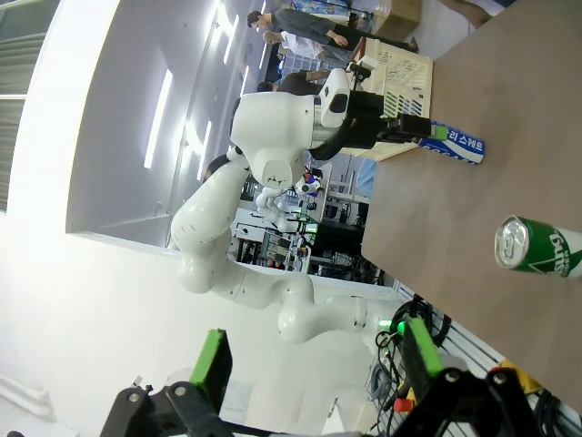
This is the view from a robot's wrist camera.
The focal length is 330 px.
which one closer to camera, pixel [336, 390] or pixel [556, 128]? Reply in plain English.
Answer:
Pixel [556, 128], it seems.
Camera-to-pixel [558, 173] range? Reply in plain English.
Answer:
Around 31.6 cm.
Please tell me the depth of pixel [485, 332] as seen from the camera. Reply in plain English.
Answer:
Estimated at 41.8 cm.
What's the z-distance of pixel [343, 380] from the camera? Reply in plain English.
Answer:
The camera is 203.5 cm from pixel [343, 380].
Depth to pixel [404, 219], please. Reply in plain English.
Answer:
About 82.5 cm.
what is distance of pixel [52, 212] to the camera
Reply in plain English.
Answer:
Approximately 174.7 cm.
